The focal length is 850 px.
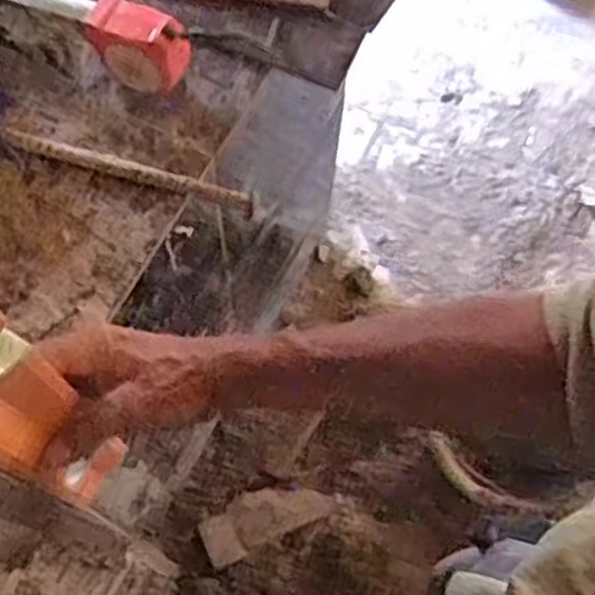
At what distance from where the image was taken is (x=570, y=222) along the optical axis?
157.3cm

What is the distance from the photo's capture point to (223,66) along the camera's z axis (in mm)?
743

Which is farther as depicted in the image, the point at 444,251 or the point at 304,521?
the point at 444,251

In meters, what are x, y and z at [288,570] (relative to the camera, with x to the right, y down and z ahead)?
(-0.014, 0.425, 1.321)

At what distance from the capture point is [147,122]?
736 mm

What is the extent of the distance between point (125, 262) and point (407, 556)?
84.8 centimetres

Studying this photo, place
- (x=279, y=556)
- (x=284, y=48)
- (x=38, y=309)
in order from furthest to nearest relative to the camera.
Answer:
(x=279, y=556)
(x=284, y=48)
(x=38, y=309)

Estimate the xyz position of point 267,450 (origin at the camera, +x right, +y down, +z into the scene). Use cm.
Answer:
(-5.0, 24.7, 136.4)

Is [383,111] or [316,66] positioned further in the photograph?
[383,111]

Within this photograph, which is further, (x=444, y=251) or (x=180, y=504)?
(x=444, y=251)

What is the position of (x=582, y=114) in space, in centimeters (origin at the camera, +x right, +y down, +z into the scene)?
(53.0, -34.2, 165.6)

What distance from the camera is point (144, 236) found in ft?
2.262

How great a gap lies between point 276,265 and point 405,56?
0.529 metres

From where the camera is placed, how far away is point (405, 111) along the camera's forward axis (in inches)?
64.97

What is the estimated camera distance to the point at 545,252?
1.546 m

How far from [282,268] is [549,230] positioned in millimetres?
482

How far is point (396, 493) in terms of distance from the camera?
1.357 m

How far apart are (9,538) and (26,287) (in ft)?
0.851

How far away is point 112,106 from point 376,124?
96.2 centimetres

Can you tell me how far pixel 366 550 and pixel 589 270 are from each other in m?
0.635

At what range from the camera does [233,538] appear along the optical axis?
132.8cm

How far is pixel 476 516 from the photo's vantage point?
4.415 ft

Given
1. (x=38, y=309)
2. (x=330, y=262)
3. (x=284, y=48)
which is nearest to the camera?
(x=38, y=309)
